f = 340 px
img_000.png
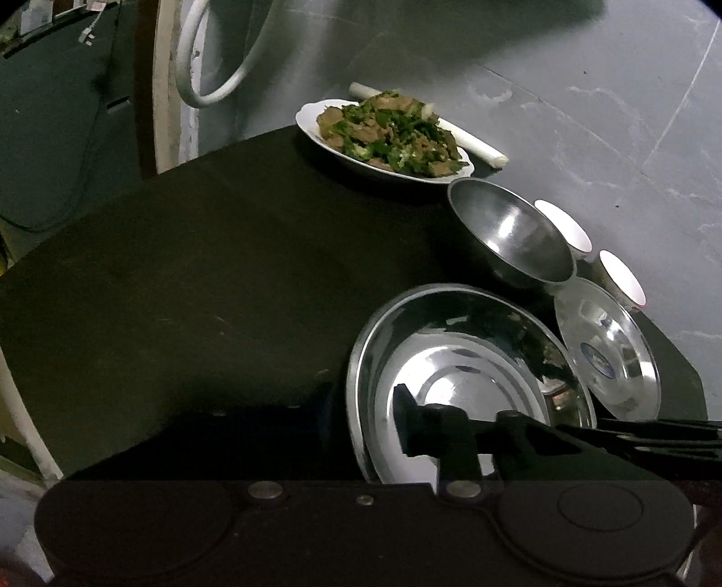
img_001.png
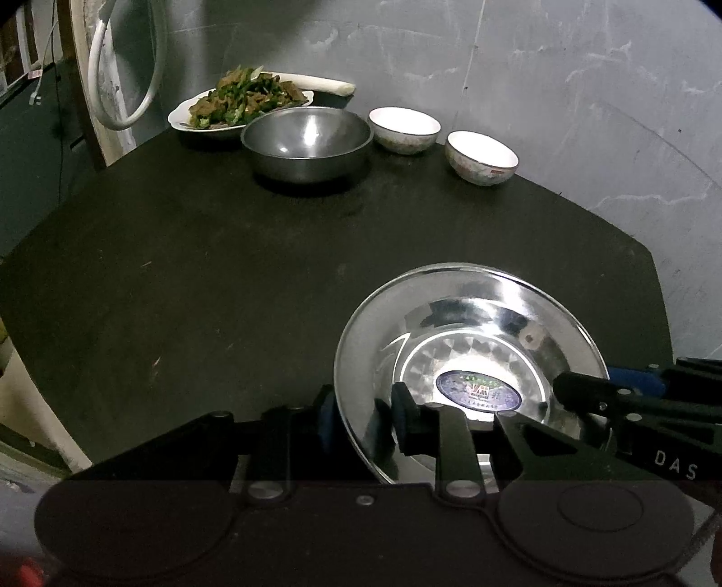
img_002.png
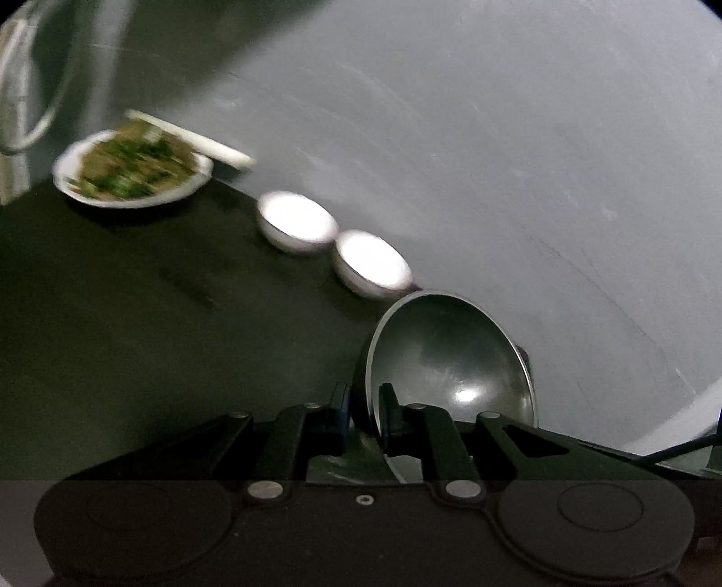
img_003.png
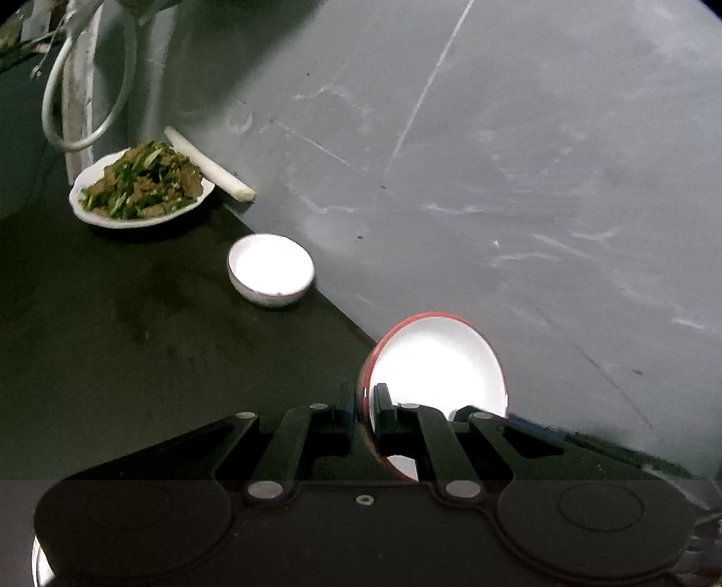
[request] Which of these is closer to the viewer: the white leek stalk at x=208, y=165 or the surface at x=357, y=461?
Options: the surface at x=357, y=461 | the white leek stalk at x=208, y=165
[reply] the surface at x=357, y=461
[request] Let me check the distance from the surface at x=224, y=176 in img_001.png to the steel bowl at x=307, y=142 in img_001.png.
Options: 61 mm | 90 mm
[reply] 90 mm
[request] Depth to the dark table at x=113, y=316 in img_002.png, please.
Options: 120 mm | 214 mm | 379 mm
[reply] 214 mm
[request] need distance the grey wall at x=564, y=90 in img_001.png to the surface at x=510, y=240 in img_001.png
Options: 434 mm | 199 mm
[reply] 199 mm
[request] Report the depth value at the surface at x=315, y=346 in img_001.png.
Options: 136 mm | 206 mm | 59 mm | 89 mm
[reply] 206 mm
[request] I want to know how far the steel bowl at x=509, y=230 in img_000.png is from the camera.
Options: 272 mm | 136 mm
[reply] 272 mm
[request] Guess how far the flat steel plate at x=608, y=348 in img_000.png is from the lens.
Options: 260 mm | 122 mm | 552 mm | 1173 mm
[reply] 260 mm
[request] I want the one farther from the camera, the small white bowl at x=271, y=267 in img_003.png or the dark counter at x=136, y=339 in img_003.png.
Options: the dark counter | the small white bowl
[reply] the small white bowl
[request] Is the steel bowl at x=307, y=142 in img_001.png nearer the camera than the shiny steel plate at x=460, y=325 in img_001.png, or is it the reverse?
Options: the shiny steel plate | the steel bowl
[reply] the shiny steel plate
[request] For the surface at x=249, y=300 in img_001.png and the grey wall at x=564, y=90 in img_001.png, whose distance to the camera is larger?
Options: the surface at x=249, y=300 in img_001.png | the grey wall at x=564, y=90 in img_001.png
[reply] the grey wall at x=564, y=90 in img_001.png
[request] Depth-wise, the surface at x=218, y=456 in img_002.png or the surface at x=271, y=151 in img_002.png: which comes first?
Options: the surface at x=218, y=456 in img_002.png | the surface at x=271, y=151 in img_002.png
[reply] the surface at x=218, y=456 in img_002.png
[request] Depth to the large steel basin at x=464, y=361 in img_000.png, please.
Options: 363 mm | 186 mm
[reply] 186 mm
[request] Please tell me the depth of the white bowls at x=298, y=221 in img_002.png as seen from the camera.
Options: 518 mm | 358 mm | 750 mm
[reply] 358 mm
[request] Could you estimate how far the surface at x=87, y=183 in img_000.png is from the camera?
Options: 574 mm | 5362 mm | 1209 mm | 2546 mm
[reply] 574 mm
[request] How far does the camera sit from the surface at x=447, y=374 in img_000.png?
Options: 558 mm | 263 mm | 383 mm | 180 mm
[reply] 180 mm
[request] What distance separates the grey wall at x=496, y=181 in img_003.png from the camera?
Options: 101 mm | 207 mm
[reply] 207 mm
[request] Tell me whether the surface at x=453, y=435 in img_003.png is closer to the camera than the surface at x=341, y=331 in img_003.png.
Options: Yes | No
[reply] Yes
